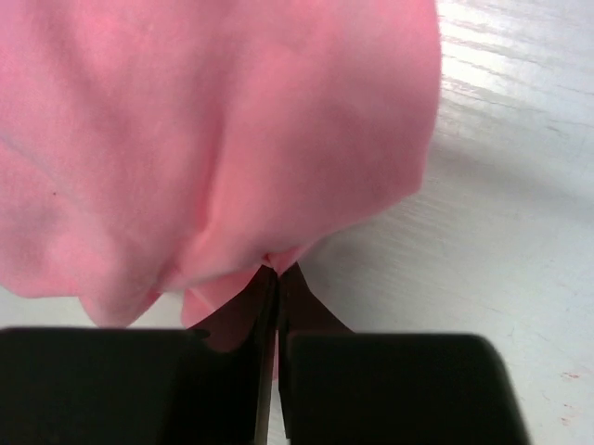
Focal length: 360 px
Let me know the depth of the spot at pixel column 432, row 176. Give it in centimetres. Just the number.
12.8
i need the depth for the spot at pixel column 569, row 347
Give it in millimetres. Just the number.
137
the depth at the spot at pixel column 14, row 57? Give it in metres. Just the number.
0.089
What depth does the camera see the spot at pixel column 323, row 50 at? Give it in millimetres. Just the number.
92
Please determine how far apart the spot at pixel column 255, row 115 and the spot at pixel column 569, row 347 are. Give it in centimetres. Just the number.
14.3
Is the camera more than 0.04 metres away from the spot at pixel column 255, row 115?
Yes
